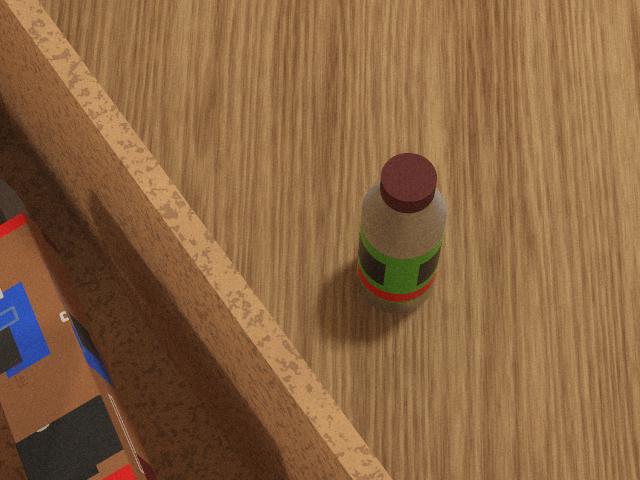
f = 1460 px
How far off is the bottle at (401,235) from whoever took this picture? Roughly is fine. -> about 31 inches
Please report the distance between the lens and the spot at pixel (163,366). Roughly is fine. -> about 34 inches
How far does the camera sit from the spot at pixel (367,162)? Roughly is fine. -> about 36 inches
closest to cam between the spot at pixel (267,371) and the spot at pixel (393,255)? -> the spot at pixel (267,371)
In terms of distance to the camera, which is greater: the spot at pixel (248,438) or the spot at pixel (259,336)? -> the spot at pixel (248,438)
The spot at pixel (163,366) is how far from the spot at pixel (367,162)? Roughly is fine. -> about 7 inches
